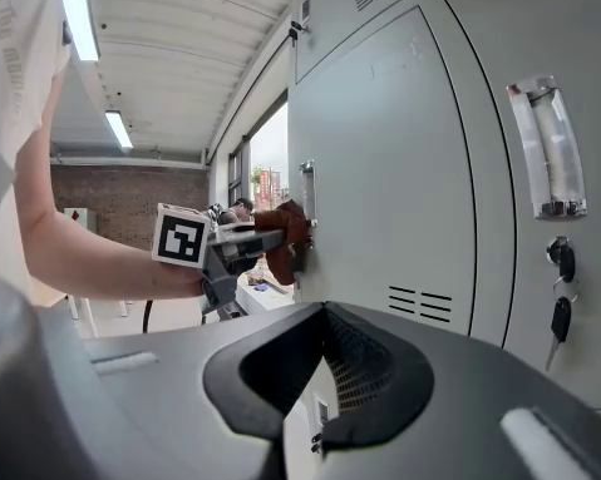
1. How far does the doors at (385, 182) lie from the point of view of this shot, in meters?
roughly 0.182 m
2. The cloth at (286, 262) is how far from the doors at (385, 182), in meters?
roughly 0.203 m
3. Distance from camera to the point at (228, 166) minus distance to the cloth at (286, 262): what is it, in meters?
roughly 3.304 m
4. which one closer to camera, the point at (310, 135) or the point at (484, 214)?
the point at (484, 214)
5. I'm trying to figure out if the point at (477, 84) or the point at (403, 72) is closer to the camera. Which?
the point at (477, 84)
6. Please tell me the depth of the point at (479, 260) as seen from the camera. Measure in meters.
roughly 0.116 m
